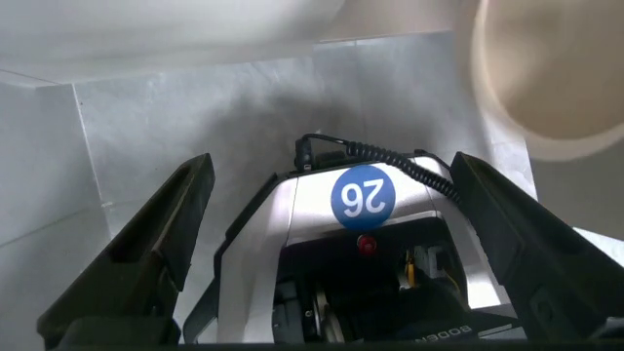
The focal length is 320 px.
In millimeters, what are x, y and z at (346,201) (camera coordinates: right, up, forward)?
(51, -30, 452)

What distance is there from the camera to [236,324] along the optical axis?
18.68 inches

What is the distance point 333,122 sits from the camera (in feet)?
2.132

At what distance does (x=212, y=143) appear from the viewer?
613 mm

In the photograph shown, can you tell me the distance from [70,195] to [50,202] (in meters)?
0.049

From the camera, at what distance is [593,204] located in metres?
0.524

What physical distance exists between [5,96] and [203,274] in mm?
440

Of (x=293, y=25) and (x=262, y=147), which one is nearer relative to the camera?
(x=293, y=25)

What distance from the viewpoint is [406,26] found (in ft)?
1.610

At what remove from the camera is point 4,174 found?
0.402 m

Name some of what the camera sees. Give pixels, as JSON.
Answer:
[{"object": "bowl", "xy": [546, 79]}]

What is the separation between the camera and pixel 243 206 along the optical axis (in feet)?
2.135

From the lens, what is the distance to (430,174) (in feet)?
1.486

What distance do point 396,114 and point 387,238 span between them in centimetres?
30.1

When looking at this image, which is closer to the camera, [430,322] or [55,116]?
[430,322]

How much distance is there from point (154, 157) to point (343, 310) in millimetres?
442

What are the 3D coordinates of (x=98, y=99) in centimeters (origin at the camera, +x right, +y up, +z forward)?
(-38.0, 14.3, 56.3)
